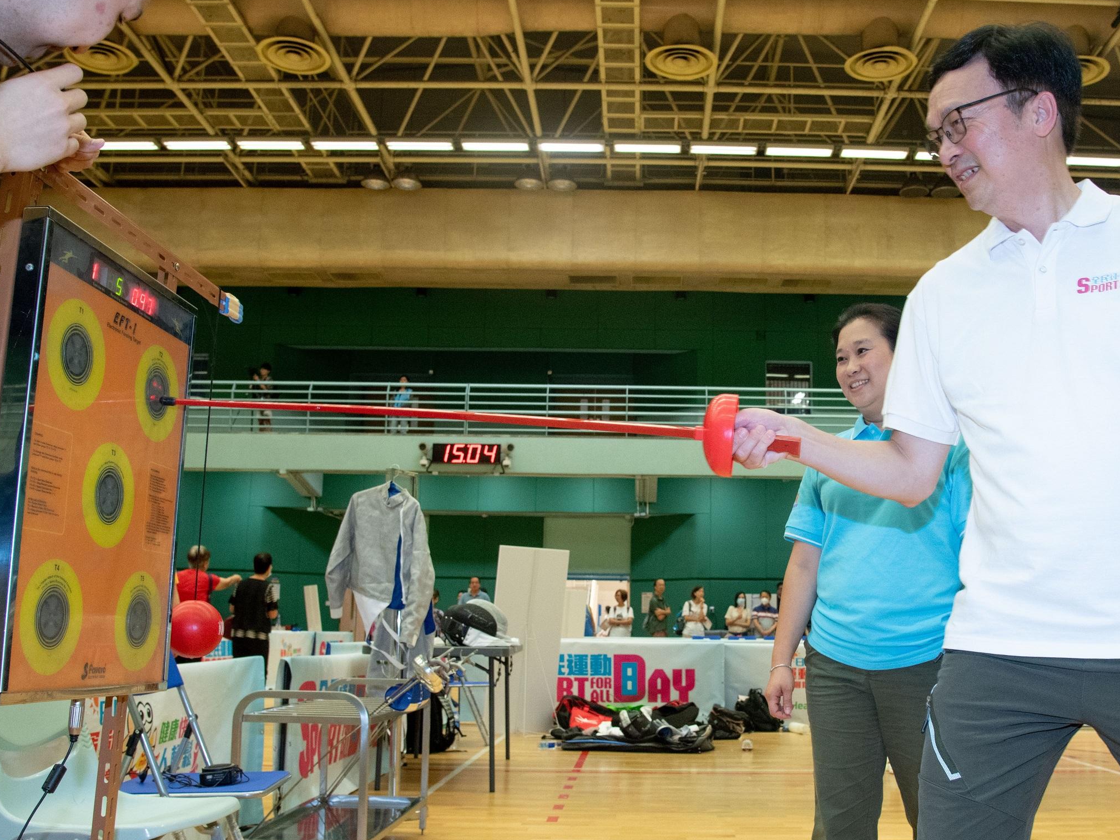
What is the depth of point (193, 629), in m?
3.361
